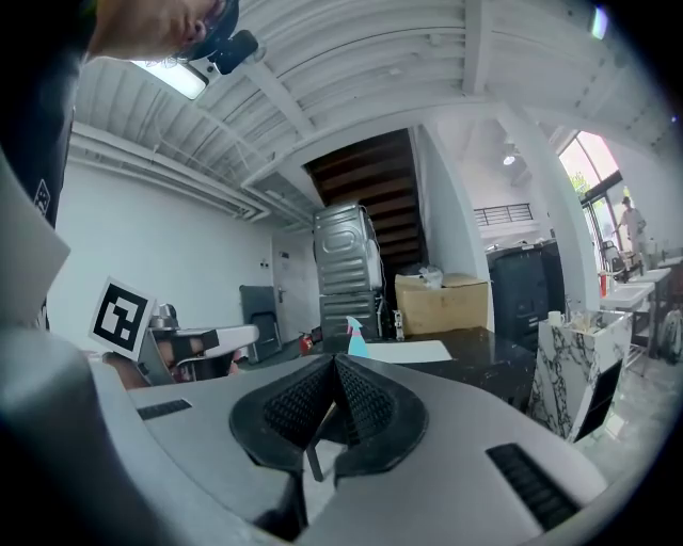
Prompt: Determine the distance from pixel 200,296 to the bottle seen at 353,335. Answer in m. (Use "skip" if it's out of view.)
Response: Close to 1.96m.

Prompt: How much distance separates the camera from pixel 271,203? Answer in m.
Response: Its depth is about 2.04m.

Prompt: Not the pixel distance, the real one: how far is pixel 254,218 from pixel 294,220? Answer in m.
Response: Around 0.83m, point to point.

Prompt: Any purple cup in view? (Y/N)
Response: N

